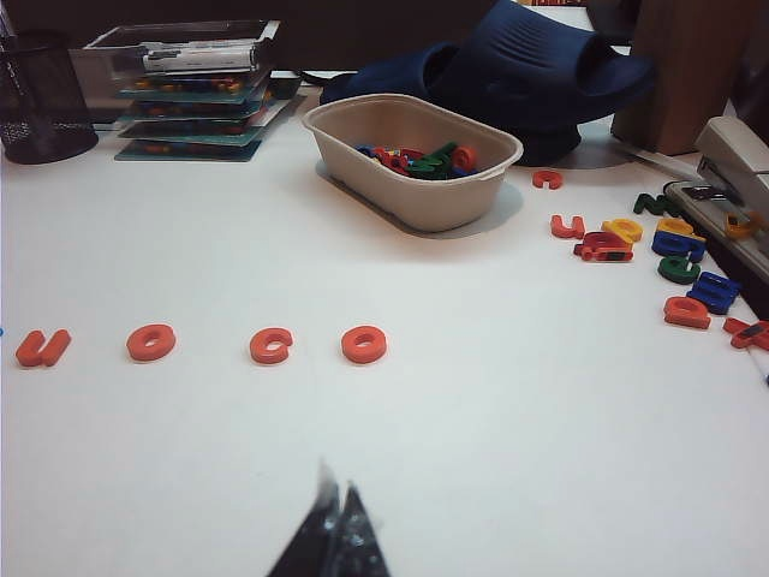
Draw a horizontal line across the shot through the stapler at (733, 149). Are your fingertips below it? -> yes
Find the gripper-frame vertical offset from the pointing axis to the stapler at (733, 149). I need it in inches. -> down 1.3
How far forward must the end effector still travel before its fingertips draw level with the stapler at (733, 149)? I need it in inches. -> 12.1
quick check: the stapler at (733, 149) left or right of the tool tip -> right
